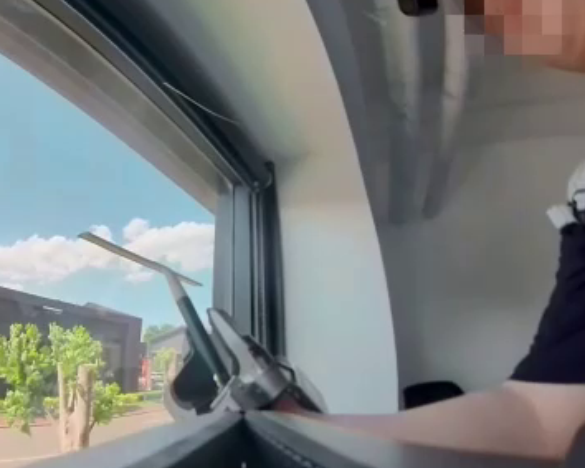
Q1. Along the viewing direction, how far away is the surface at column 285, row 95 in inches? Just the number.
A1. 23.3

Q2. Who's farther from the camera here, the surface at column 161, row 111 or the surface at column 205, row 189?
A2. surface at column 205, row 189

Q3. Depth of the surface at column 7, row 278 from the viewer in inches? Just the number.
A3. 7.9

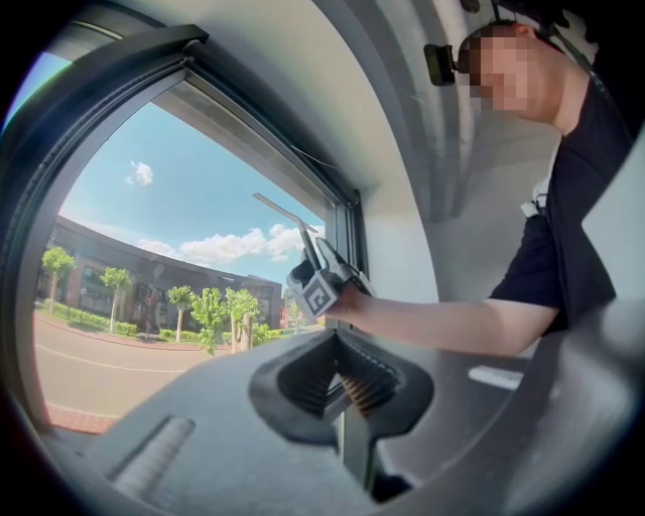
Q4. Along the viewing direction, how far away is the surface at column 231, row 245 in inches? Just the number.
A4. 14.8

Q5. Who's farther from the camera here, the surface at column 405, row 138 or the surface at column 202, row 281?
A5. surface at column 405, row 138

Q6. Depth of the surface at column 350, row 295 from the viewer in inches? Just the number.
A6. 10.1

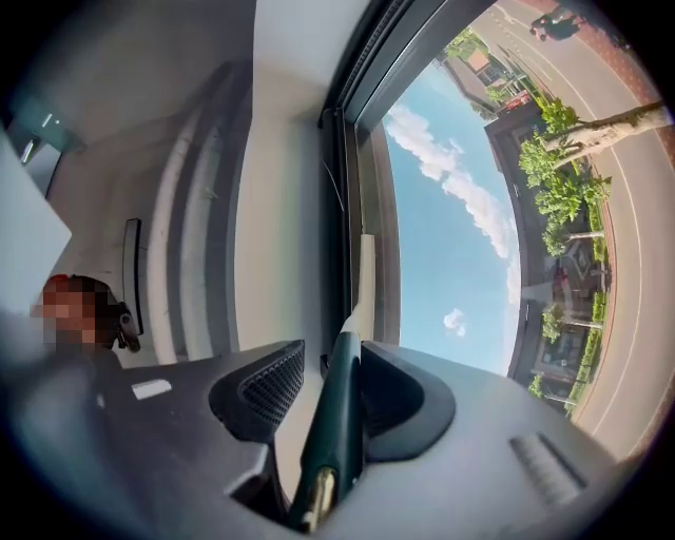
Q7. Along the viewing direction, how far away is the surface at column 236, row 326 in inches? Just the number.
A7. 14.8

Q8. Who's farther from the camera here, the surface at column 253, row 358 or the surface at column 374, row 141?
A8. surface at column 374, row 141

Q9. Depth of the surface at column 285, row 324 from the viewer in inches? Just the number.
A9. 16.5

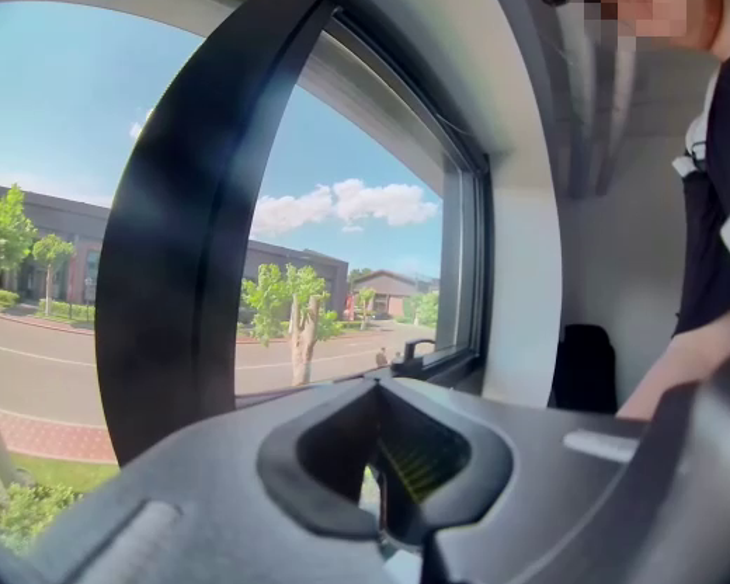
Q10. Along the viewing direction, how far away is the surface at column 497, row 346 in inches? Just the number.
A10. 26.2

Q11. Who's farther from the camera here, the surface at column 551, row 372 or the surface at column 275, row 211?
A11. surface at column 551, row 372

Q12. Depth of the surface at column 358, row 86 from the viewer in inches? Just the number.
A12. 15.7

